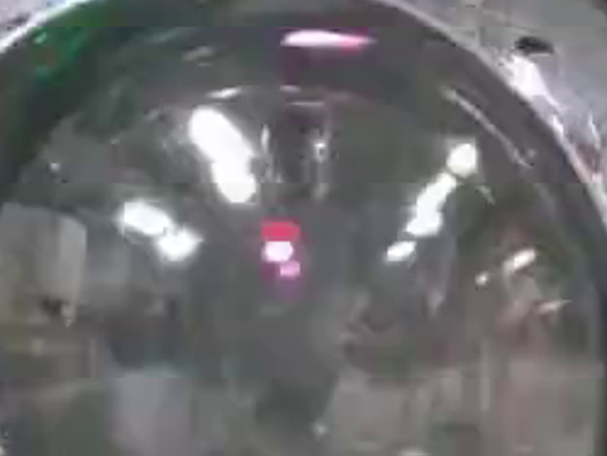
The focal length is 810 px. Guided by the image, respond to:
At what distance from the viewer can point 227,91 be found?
515 millimetres

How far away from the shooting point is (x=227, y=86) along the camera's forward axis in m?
0.515

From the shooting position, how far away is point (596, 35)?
43.4cm

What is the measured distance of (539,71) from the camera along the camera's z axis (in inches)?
17.32

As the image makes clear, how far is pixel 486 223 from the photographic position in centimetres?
46.2

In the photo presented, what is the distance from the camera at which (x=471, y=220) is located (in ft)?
1.521
